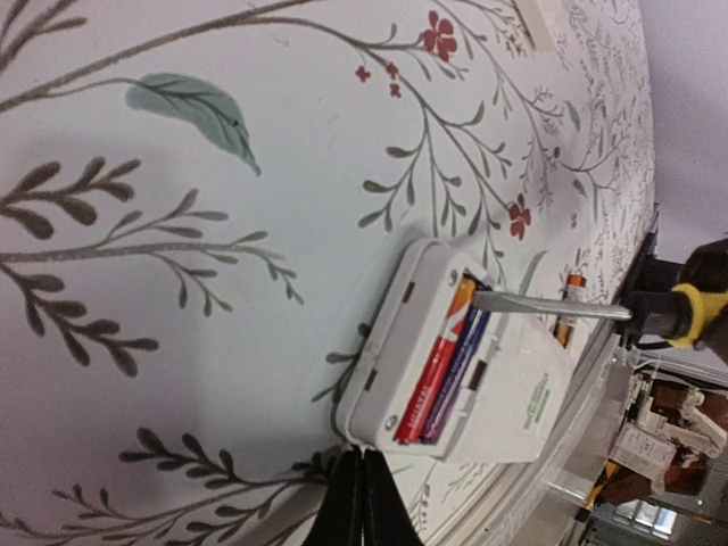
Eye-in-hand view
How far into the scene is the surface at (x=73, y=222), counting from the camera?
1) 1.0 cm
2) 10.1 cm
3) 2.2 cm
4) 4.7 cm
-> 4
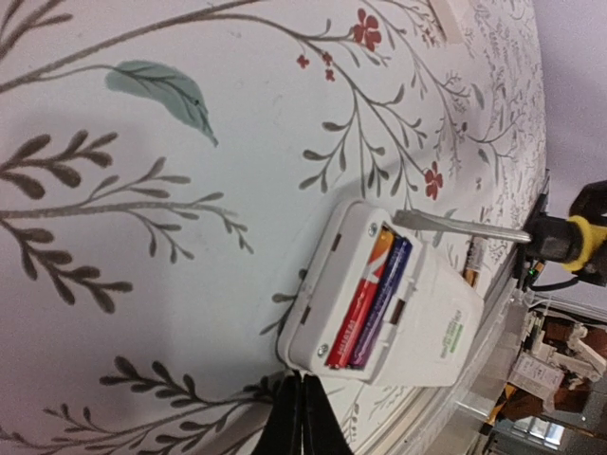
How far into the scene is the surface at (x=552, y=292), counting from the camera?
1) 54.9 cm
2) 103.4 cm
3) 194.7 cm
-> 1
